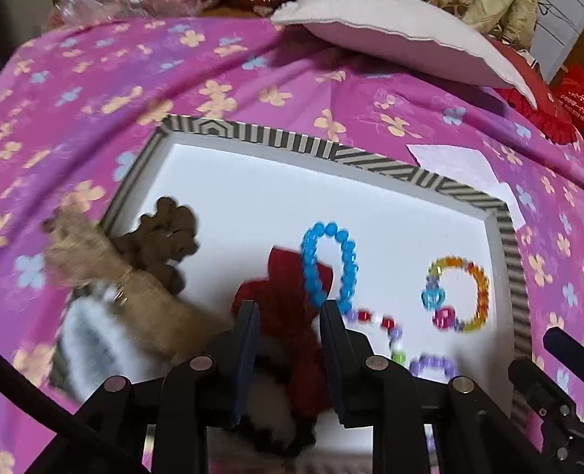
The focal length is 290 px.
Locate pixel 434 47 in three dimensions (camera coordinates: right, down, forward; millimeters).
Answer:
(185, -246, 279)

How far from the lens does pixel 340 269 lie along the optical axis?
0.210 m

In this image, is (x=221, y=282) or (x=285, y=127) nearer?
(x=221, y=282)

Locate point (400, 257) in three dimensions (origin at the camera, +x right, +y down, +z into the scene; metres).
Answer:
(0.088, 0.017, 0.222)

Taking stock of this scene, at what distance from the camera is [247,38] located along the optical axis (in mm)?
351

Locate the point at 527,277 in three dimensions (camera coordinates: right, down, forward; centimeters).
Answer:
(26.1, 4.6, 23.8)

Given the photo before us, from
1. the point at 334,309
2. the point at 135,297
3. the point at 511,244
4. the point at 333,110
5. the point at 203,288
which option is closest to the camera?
the point at 334,309

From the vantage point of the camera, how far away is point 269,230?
0.713 ft

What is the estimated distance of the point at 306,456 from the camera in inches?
5.59

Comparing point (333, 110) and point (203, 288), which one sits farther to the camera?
point (333, 110)

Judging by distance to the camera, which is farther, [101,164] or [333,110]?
[333,110]

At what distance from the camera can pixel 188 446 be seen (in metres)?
0.048

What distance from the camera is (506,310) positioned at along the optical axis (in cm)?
20.0

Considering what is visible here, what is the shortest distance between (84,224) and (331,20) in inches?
12.31

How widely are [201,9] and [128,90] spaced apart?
1.277 ft

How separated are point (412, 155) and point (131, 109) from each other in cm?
30.4

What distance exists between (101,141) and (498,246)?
1.321ft

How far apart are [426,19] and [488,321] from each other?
37.7 cm

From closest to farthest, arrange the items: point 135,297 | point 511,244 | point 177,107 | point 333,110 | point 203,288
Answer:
point 135,297 → point 203,288 → point 511,244 → point 177,107 → point 333,110

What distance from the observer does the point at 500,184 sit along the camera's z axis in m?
0.287

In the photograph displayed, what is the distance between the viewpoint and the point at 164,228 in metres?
0.183

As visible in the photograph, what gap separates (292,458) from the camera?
13.5cm

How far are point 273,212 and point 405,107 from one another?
9.68 inches
